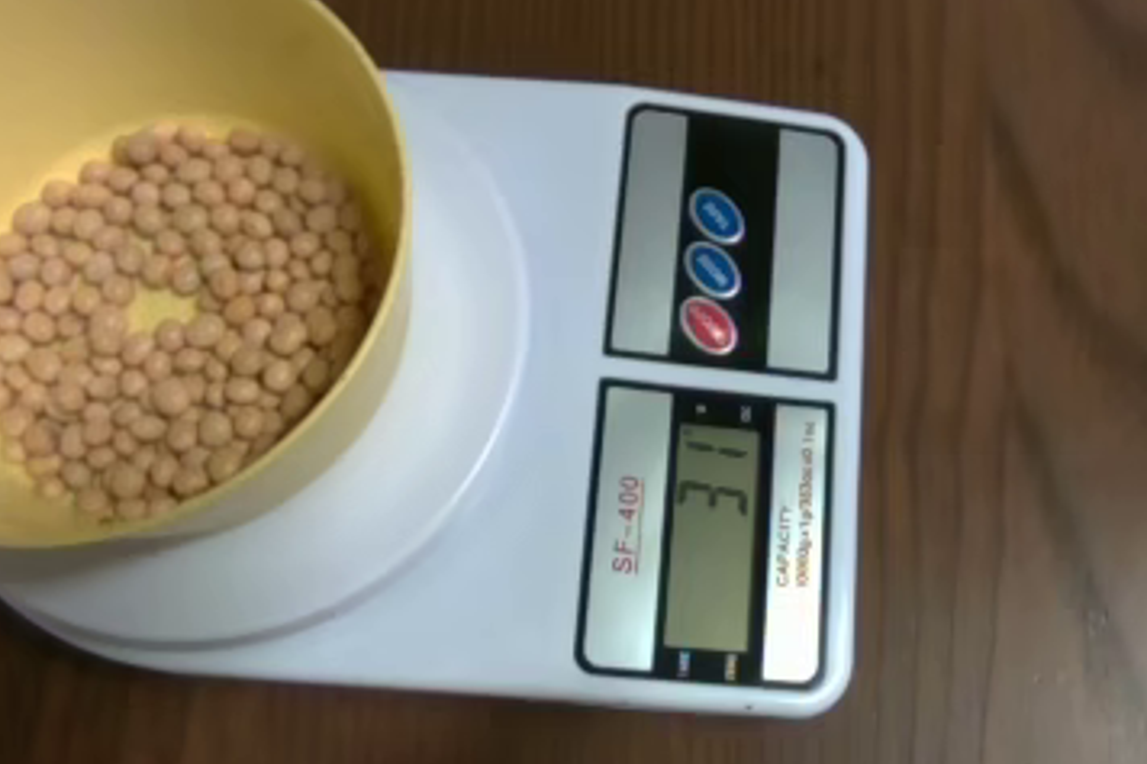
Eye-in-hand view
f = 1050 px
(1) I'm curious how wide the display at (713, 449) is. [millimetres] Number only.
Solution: 18
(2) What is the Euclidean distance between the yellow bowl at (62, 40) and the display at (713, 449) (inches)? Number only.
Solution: 6.3
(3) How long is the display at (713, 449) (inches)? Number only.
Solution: 2.0
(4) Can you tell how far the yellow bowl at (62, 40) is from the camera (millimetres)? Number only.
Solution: 212
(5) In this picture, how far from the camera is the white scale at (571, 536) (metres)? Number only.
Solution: 0.236
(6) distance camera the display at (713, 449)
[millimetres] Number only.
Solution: 244
